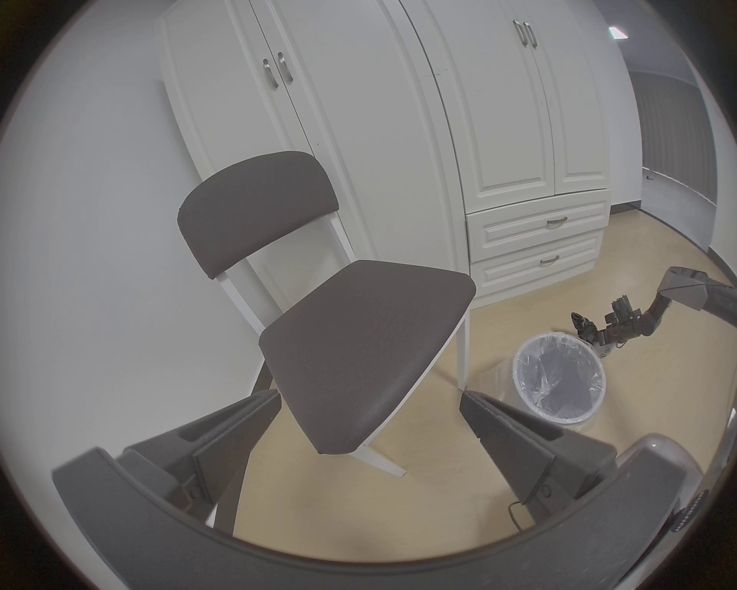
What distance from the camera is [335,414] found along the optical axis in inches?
8.93

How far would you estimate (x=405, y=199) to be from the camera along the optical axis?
574mm

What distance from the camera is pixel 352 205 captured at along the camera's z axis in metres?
0.58

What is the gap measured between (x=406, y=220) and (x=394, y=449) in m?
0.72

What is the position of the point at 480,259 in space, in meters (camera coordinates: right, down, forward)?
(0.419, -0.136, 0.677)

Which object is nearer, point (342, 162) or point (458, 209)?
point (342, 162)

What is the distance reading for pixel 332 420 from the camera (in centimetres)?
22.0

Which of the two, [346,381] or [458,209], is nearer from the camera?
[346,381]

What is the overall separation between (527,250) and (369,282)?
681mm

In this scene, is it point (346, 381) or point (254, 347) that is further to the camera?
point (254, 347)

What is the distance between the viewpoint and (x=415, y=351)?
10.54 inches

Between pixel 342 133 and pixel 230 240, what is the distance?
416 mm

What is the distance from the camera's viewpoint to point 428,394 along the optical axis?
24.47 inches

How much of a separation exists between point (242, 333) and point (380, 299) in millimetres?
762

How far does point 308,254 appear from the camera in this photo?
68.1 cm

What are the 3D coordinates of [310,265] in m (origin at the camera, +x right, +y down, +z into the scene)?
(-0.209, -0.109, 0.707)

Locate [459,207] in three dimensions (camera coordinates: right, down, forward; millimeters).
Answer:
(298, -288, 581)

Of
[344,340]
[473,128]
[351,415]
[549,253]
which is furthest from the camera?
[549,253]

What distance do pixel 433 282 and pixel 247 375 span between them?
85.6 centimetres

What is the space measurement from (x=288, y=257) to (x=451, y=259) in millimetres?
596

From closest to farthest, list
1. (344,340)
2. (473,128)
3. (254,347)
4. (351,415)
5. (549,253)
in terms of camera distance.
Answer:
(351,415), (344,340), (473,128), (549,253), (254,347)

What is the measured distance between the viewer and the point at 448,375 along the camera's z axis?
652mm

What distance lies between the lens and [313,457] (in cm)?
55.3
